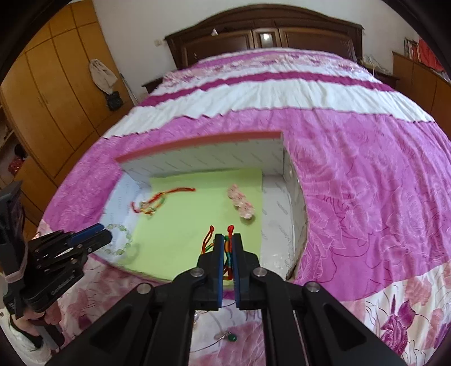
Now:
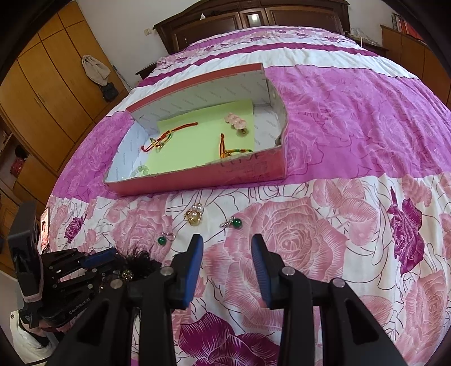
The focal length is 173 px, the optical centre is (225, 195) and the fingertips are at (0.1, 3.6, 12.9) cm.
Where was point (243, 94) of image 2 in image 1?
[252, 162]
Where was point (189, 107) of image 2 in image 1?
[187, 169]
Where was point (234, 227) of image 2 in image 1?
[229, 340]
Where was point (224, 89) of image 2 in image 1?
[230, 156]
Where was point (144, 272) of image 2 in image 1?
out of view
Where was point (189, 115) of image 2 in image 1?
[186, 177]
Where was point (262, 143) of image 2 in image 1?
[270, 239]
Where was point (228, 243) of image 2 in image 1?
[222, 354]
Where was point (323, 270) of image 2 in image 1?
out of view
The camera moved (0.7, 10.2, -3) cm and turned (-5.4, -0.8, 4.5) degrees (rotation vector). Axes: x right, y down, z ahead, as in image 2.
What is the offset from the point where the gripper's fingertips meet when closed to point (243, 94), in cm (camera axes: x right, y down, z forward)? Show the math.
Match in image 1: (252, 162)
Lens distortion: too large to triangulate
Depth ≈ 25.1 cm
Right of the camera ≈ 2.9 cm
Down from the camera ≈ -16.9 cm
Offset = (right, down, depth) - fingertips = (2.9, -16.9, 25.1) - (0.1, 3.6, 12.9) = (2.8, -20.5, 12.2) cm
Between the fingers? no
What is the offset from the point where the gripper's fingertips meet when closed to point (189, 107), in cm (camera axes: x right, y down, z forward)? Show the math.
Match in image 1: (187, 169)
Lens distortion: too large to triangulate
Depth ≈ 28.4 cm
Right of the camera ≈ -6.6 cm
Down from the camera ≈ -16.1 cm
Offset = (right, down, depth) - fingertips = (-6.6, -16.1, 28.4) - (0.1, 3.6, 12.9) = (-6.7, -19.7, 15.5) cm
Between the fingers? no
